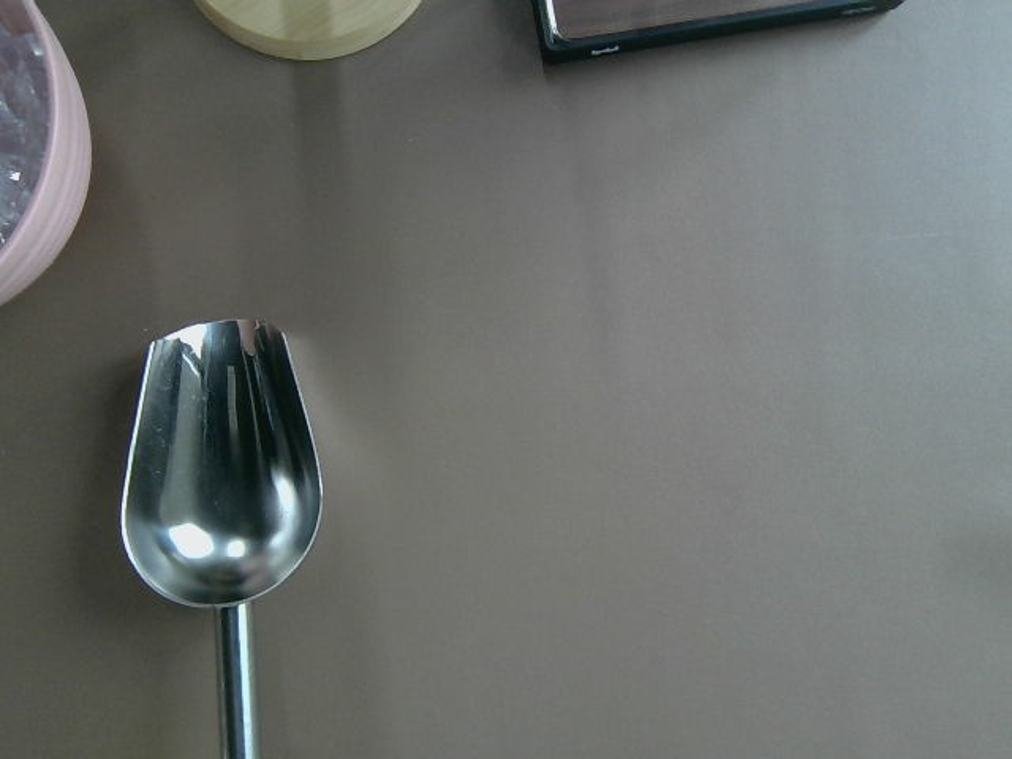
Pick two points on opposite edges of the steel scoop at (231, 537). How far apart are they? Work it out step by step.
Real size: about 9.1 cm
Opposite edges: (121, 522), (310, 549)
Size in pixels = sqrt((310 - 121)^2 + (549 - 522)^2) = 191 px
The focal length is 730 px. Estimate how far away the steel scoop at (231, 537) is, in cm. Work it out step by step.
Depth = focal length * real size / size in pixels = 730 * 9.1 / 191 = 34.8 cm
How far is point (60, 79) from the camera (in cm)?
30.8
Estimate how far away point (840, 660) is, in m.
0.405
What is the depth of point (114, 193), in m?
0.395
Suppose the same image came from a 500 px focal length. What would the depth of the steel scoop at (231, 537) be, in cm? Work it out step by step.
Depth = focal length * real size / size in pixels = 500 * 9.1 / 191 = 23.8 cm
